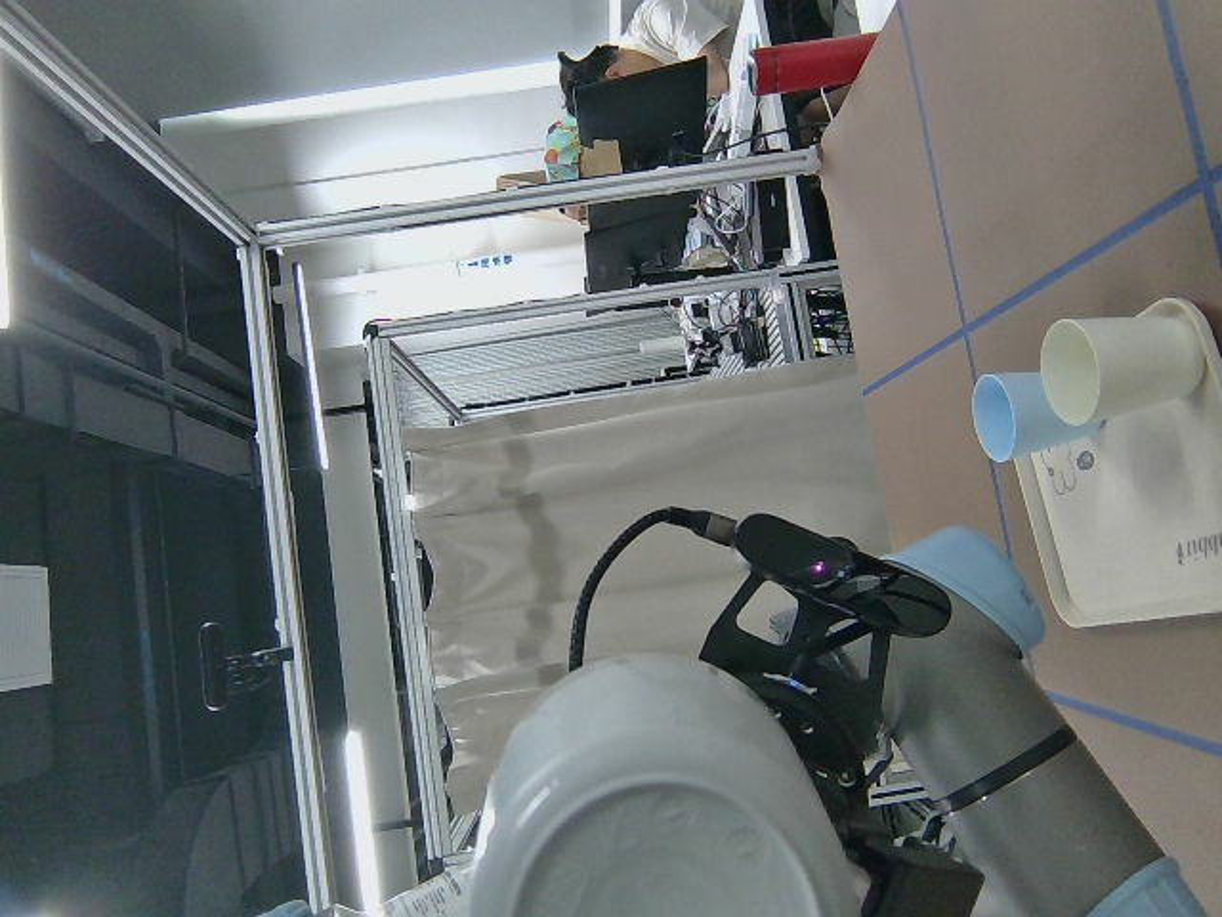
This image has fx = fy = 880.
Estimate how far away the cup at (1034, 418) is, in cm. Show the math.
Actual span ≈ 6.2 cm
Endpoints: (1021, 374), (1043, 447)
Apparent span = √((1043 − 1021)² + (447 − 374)²) = 76 px
Distance from the camera = focal length × actual span / apparent span = 880 × 6.2 / 76 = 71.8 cm
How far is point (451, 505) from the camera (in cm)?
195.0
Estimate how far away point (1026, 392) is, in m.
0.71
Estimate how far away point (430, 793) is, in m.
1.87
